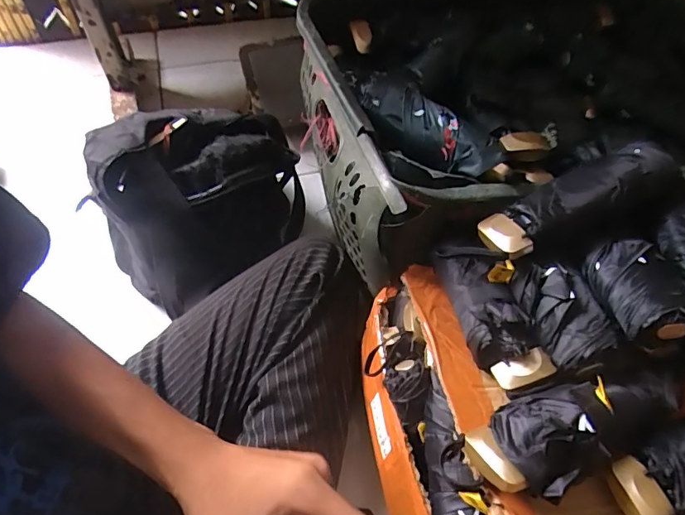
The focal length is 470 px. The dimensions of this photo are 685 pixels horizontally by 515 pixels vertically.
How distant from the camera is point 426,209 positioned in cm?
45.0

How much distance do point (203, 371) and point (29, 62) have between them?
3.162 ft

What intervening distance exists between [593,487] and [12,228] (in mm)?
472

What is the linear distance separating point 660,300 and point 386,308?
10.11 inches

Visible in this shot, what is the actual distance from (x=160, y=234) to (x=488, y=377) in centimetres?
42.8

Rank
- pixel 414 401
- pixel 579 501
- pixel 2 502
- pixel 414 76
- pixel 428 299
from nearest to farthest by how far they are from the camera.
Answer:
pixel 2 502 → pixel 579 501 → pixel 414 401 → pixel 428 299 → pixel 414 76

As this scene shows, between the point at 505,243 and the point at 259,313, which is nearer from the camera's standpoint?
the point at 505,243

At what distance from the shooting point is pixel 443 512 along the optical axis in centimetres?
37.6

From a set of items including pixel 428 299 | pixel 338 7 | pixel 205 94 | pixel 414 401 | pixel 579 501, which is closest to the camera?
pixel 579 501

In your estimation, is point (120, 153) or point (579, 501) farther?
point (120, 153)

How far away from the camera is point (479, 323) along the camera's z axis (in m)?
0.398

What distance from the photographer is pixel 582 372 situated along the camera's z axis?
1.197 feet

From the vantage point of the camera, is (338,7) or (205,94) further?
(205,94)

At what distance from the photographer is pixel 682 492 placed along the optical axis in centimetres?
32.7

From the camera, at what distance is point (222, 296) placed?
558 millimetres

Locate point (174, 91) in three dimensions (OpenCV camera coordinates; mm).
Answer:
(-360, -355, 1000)

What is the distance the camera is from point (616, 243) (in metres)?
0.389

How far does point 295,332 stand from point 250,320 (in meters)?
0.058

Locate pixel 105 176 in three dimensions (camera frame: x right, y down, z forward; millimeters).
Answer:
(-281, -95, 552)

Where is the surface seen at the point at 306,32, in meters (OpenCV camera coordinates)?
(-0.041, -0.255, 0.532)

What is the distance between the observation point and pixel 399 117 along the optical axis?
44.8cm

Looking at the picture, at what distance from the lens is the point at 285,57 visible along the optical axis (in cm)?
94.3

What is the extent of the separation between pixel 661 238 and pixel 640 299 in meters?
0.074
